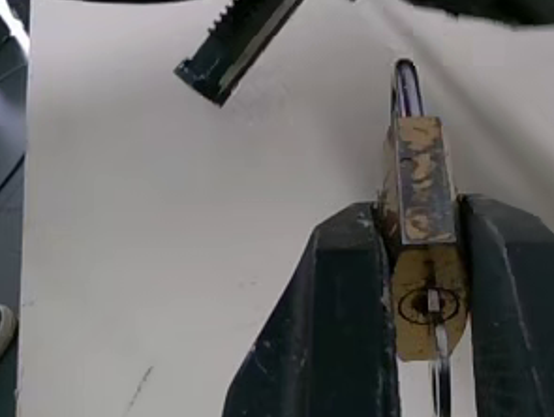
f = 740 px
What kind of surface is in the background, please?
A plain, off-white flat surface with scuffs.
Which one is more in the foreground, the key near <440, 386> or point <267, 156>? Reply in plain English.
The key near <440, 386>, by the look of it.
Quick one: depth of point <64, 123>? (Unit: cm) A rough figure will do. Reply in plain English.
35 cm, roughly.
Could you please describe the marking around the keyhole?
There is a dark oval outline around the keyhole.
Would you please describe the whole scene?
Two dark gripper fingers hold a worn, brass-coloured padlock with a key in it, above a scuffed off-white surface. A dark, ridged object extends into view from the top, and a darker area is visible along the left edge.
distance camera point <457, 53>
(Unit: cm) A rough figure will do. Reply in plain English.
Its depth is about 30 cm.
